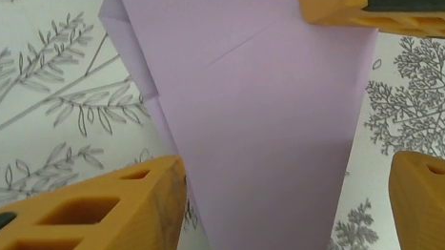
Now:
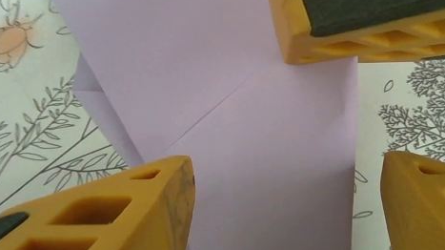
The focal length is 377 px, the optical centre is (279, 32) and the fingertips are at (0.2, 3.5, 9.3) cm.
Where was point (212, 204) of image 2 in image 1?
[213, 144]
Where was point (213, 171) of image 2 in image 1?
[220, 111]
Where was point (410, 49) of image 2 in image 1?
[428, 29]
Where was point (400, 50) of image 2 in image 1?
[419, 29]
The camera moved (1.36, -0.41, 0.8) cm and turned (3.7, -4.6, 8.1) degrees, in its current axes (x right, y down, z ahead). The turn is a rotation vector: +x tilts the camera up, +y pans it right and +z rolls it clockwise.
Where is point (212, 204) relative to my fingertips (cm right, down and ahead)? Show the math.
Same point in image 1: (213, 144)
Lens distortion: small
Corrected for the turn = (213, 144) rotated by (-3.7, 4.6, -8.1) degrees = (261, 176)
Parallax in x = 261 − 212 = 49 px
Pixels from centre = 261 − 279 = -18 px
Depth = (focal length × move right − pixels from centre × move ahead) / parallax = (377 × 1.36 − (-18) × 0.8) / 49 = (512.72 − (-14.4)) / 49 = 527.12 / 49 = 10.8 cm
Right of the camera = (x − centre x) × depth / focal length = (212 − 279) × 10.8 / 377 = -1.9 cm
Down from the camera = (y − centre y) × depth / focal length = (204 − 32) × 10.8 / 377 = 4.9 cm
Offset = (right, down, depth) − fingertips = (-1.9, 4.9, 10.8) − (0.2, 3.5, 9.3) = (-2.1, 1.4, 1.5) cm
Between the fingers? no
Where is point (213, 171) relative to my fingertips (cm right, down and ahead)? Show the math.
Same point in image 1: (220, 111)
Lens distortion: small
Corrected for the turn = (220, 111) rotated by (-3.7, 4.6, -8.1) degrees = (263, 141)
Parallax in x = 263 − 213 = 50 px
Pixels from centre = 263 − 279 = -16 px
Depth = (focal length × move right − pixels from centre × move ahead) / parallax = (377 × 1.36 − (-16) × 0.8) / 50 = (512.72 − (-12.8)) / 50 = 525.52 / 50 = 10.5 cm
Right of the camera = (x − centre x) × depth / focal length = (213 − 279) × 10.5 / 377 = -1.8 cm
Down from the camera = (y − centre y) × depth / focal length = (171 − 32) × 10.5 / 377 = 3.9 cm
Offset = (right, down, depth) − fingertips = (-1.8, 3.9, 10.5) − (0.2, 3.5, 9.3) = (-2.0, 0.4, 1.2) cm
Between the fingers? maybe
